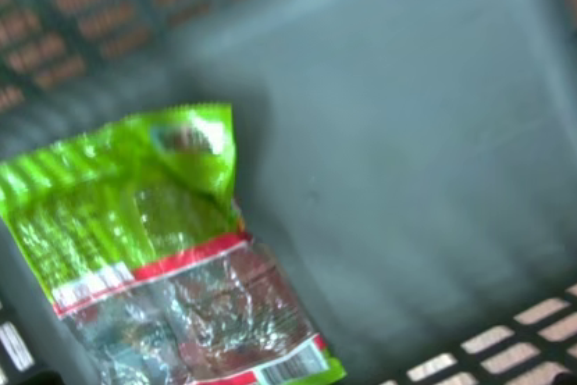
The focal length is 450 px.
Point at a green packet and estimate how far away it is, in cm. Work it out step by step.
Pixel: (168, 292)
Endpoints: (62, 321), (250, 237)
Span in pixels = √((250 - 62)² + (321 - 237)²) = 206 px
Actual span ≈ 11.1 cm
Distance from the camera = focal length · actual span / span in pixels = 450 · 11.1 / 206 = 24.2 cm
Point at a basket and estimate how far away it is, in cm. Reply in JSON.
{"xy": [490, 131], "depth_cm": 27.0}
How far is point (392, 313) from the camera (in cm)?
27.1
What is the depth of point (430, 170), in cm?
26.9
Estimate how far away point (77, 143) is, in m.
0.233
